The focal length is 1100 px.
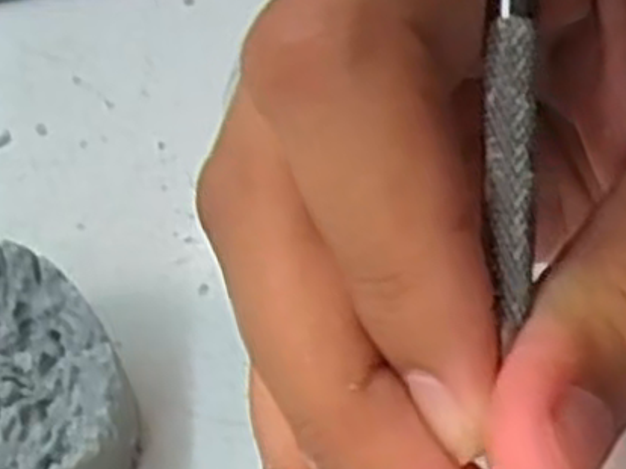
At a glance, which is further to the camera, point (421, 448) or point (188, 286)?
point (188, 286)

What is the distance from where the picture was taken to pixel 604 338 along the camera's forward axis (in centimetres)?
11.0

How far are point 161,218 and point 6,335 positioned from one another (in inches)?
1.70

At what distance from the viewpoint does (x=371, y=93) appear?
0.329 ft

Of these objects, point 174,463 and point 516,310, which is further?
point 174,463

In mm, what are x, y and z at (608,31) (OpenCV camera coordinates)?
(34, -23, 131)

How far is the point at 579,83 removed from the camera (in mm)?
136

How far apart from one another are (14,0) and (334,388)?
0.16 m

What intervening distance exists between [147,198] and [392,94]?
0.13 m

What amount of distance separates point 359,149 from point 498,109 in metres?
0.02

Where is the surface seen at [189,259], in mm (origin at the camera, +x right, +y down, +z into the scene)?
(-24, 5, 212)

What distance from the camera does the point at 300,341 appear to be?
11.3 centimetres

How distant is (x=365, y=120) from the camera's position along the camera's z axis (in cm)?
10.1

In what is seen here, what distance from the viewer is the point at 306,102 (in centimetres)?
10.2

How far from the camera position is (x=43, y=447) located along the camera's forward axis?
181 millimetres

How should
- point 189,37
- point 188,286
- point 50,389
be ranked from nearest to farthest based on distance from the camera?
point 50,389 < point 188,286 < point 189,37

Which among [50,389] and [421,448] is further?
[50,389]

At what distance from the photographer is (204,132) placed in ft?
0.75

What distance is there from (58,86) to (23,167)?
2.1cm

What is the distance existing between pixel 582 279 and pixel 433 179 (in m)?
0.02

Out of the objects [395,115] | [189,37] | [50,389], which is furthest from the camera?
[189,37]

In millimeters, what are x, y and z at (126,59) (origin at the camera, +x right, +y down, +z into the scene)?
(-40, -38, 235)

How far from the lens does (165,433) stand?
0.630 ft
